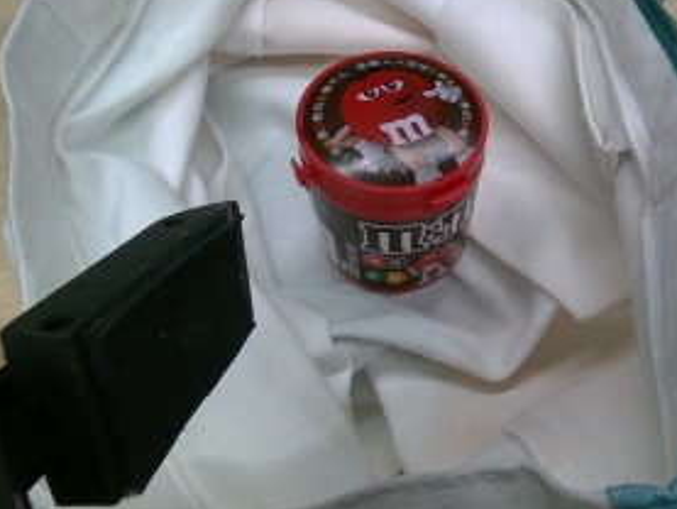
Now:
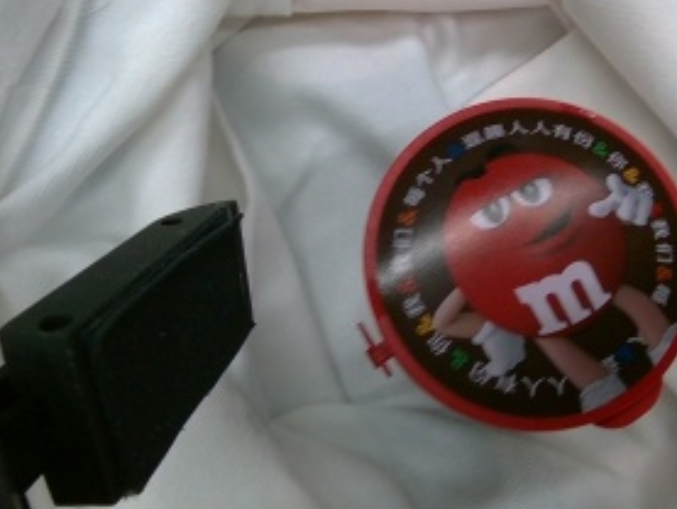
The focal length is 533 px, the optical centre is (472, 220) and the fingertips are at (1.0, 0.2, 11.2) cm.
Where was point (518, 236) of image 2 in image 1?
[382, 103]
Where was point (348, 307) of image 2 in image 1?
[290, 240]
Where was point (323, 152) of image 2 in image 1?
[278, 144]
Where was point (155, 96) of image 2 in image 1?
[170, 74]
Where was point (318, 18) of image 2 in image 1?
[281, 62]
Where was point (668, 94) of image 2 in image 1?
[504, 89]
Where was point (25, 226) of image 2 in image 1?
[86, 134]
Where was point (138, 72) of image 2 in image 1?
[164, 59]
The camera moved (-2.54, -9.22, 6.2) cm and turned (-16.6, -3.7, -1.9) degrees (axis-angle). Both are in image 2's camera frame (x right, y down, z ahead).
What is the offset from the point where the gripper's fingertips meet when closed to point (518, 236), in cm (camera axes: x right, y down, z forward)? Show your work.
In image 1: (382, 103)
Lens distortion: small
With the camera's turn undone = (382, 103) rotated by (16.6, 3.7, 1.9) degrees = (416, -76)
Shift in y = -76 − 236 = -312 px
Pixels from centre = -76 − 220 = -296 px
Depth = (focal length × move down − pixels from centre × move ahead) / shift = (533 × (-9.22) − (-296) × 6.2) / (-312) = (-4914.26 − (-1835.2)) / (-312) = -3079.06 / (-312) = 9.9 cm
Right of the camera = (x − centre x) × depth / focal length = (518 − 472) × 9.9 / 533 = 0.9 cm
Down from the camera = (y − centre y) × depth / focal length = (236 − 220) × 9.9 / 533 = 0.3 cm
From the fingertips = (right, down, depth) − fingertips = (0.9, 0.3, 9.9) − (1.0, 0.2, 11.2) = (-0.1, 0.1, -1.3) cm
Would closing now pinch that exact spot? yes
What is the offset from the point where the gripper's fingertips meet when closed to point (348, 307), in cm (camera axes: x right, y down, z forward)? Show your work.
In image 1: (290, 240)
Lens distortion: small
With the camera's turn undone = (290, 240) rotated by (16.6, 3.7, 1.9) degrees = (325, 78)
Shift in y = 78 − 307 = -229 px
Pixels from centre = 78 − 220 = -142 px
Depth = (focal length × move down − pixels from centre × move ahead) / shift = (533 × (-9.22) − (-142) × 6.2) / (-229) = (-4914.26 − (-880.4)) / (-229) = -4033.86 / (-229) = 17.6 cm
Right of the camera = (x − centre x) × depth / focal length = (348 − 472) × 17.6 / 533 = -4.1 cm
Down from the camera = (y − centre y) × depth / focal length = (307 − 220) × 17.6 / 533 = 2.9 cm
From the fingertips = (right, down, depth) − fingertips = (-4.1, 2.9, 17.6) − (1.0, 0.2, 11.2) = (-5.1, 2.7, 6.4) cm
Would closing now pinch that exact spot? no
